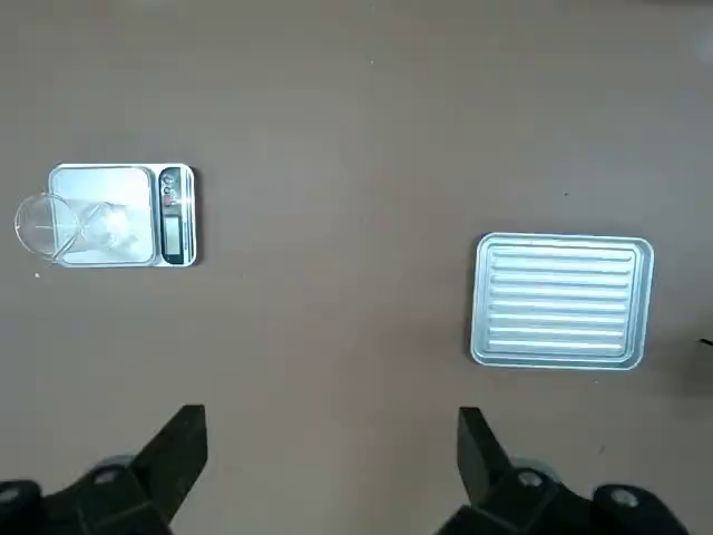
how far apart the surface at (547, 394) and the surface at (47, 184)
It comes to 81.5 cm.
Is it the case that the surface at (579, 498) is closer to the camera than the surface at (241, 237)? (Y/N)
Y.
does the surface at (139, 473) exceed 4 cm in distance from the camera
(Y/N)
Y.
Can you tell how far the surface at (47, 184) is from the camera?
Its depth is about 63.4 cm.
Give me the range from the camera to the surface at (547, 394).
It's 65.9 cm away.
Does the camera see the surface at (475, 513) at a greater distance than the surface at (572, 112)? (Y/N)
N.
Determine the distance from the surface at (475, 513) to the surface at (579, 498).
I'd say 3.7 cm.
